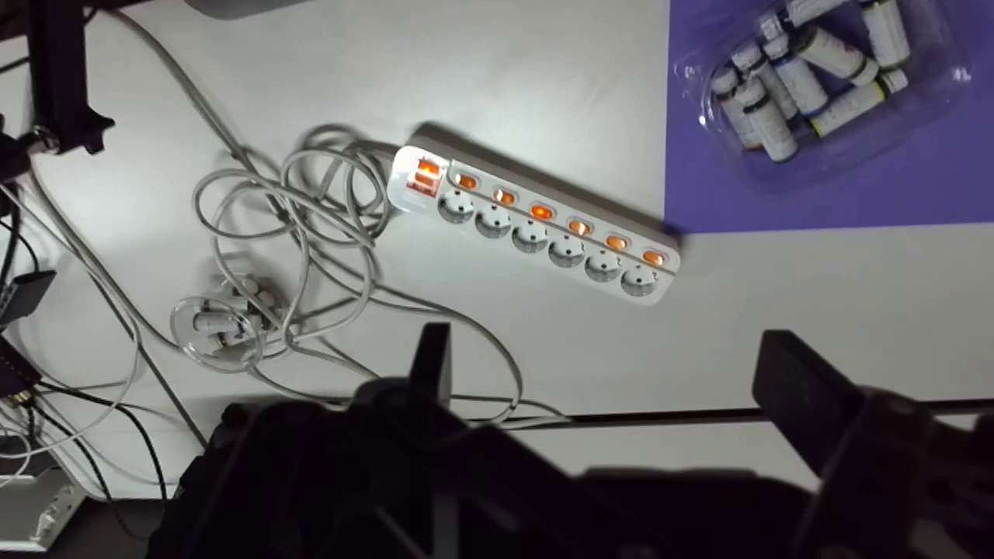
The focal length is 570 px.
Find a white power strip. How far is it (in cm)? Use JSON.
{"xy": [512, 212], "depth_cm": 59.0}
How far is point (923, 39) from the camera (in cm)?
48.3
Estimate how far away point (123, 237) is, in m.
0.73
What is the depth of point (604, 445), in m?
0.80
